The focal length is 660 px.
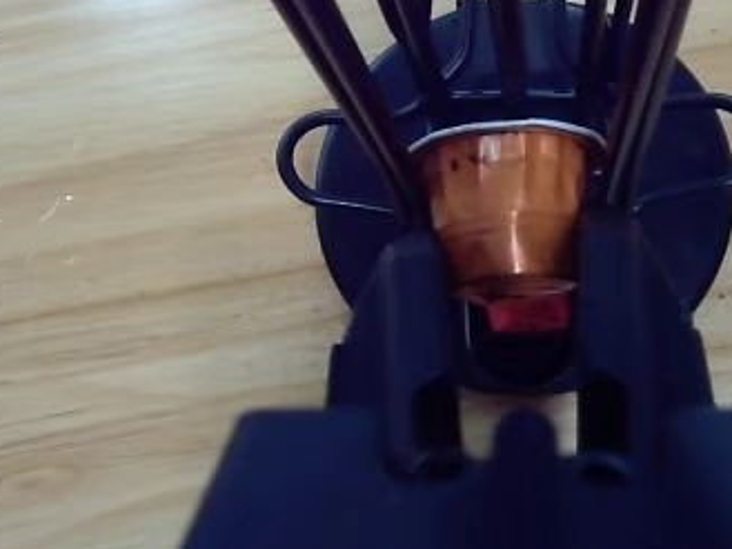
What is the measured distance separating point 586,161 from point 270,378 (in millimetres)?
104

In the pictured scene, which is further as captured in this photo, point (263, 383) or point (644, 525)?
point (263, 383)

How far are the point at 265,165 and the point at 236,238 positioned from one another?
0.022 meters

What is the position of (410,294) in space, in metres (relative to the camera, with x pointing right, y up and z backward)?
(0.006, -0.003, -0.093)

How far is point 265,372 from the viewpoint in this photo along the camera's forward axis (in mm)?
181

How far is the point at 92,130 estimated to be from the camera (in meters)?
0.212

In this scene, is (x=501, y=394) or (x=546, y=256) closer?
(x=546, y=256)

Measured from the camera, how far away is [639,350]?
0.254ft

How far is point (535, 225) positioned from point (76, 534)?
0.143m

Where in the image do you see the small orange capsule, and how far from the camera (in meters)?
(501, 210), 0.107 meters

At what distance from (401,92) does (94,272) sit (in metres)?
0.097

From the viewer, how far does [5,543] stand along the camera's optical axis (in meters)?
0.188

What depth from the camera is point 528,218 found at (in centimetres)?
10.6

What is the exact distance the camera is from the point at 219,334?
18.7cm

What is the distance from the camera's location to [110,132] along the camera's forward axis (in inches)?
8.27

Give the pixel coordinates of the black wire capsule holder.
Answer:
[679,192]

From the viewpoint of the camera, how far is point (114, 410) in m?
0.189

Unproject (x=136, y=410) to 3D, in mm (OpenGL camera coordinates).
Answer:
(-57, -35, -188)

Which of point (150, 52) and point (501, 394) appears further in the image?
point (150, 52)
